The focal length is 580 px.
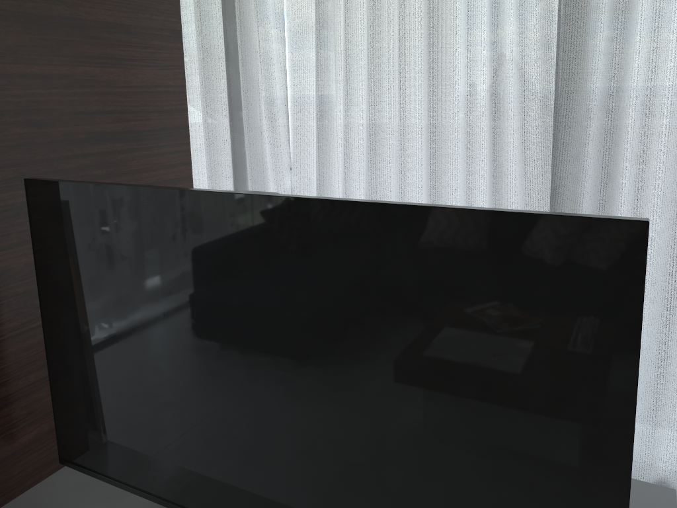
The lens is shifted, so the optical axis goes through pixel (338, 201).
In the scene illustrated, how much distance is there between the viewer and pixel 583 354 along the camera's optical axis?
791mm

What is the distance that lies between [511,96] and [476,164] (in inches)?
10.8

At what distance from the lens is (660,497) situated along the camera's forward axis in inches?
54.1

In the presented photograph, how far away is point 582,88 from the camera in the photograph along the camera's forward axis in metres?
1.96

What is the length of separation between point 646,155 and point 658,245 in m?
0.31

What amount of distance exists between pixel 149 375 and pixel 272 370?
0.32 m

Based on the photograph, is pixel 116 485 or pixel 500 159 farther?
pixel 500 159

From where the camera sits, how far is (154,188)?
44.0 inches

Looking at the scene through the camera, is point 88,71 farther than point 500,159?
No

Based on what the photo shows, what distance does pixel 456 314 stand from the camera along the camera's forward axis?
0.87 m

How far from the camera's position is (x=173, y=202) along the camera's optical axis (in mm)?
1099

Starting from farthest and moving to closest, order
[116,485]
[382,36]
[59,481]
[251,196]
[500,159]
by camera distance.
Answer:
1. [382,36]
2. [500,159]
3. [59,481]
4. [116,485]
5. [251,196]

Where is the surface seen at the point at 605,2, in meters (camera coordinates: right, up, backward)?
(0.87, 0.65, -1.91)

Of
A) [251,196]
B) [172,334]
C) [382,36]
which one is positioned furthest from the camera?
[382,36]

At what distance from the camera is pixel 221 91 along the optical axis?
2.72m

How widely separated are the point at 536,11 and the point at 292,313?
1523 mm

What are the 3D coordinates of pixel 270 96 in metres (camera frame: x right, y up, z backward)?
(-0.30, 0.46, -2.57)

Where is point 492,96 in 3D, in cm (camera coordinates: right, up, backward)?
(55, 37, -207)

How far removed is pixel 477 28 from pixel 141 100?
3.93ft

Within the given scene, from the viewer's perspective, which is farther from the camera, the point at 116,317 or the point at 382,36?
the point at 382,36

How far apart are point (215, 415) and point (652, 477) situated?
5.65ft

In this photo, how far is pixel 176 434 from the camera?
1.21 meters

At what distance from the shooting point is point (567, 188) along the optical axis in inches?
79.8
